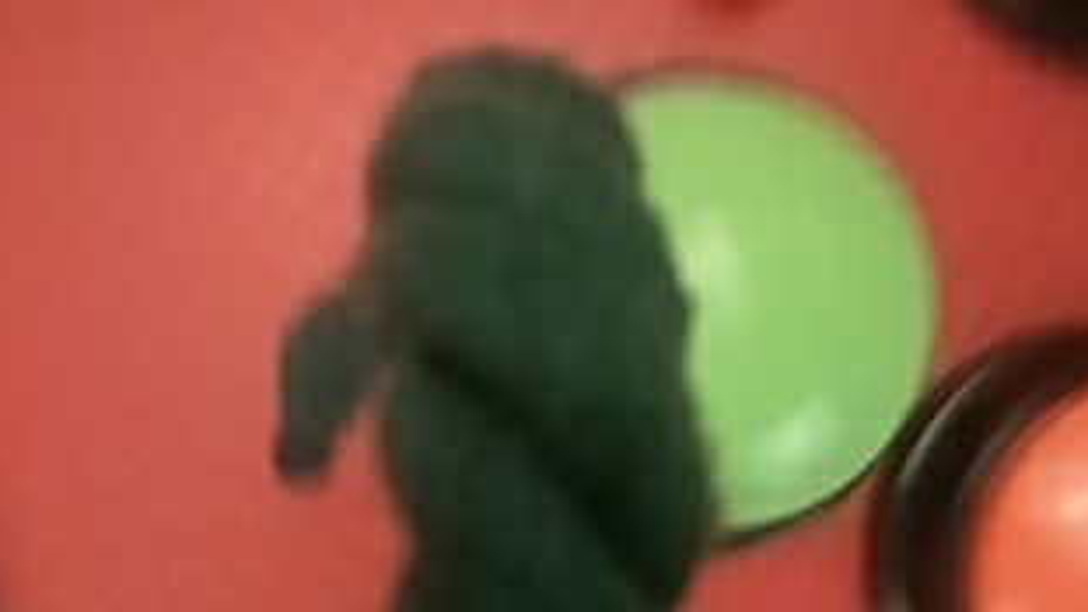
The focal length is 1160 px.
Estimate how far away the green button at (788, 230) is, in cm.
18.8
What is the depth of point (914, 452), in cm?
21.4
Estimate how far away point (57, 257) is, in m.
0.210
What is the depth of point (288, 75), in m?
0.212
